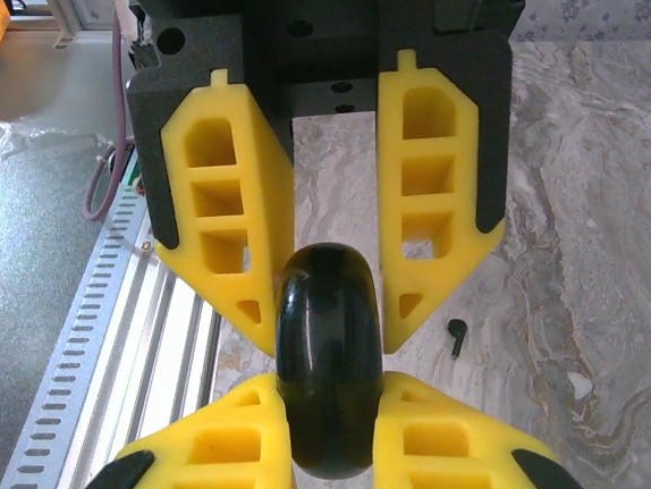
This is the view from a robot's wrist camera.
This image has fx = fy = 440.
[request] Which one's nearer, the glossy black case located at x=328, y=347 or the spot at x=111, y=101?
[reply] The glossy black case located at x=328, y=347
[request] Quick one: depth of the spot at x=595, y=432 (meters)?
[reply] About 0.33 m
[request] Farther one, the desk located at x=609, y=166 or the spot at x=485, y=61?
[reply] The desk located at x=609, y=166
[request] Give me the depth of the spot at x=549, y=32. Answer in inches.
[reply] About 28 in
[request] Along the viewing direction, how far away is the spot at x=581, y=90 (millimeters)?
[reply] About 588 mm
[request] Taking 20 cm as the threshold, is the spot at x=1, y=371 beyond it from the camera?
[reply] Yep
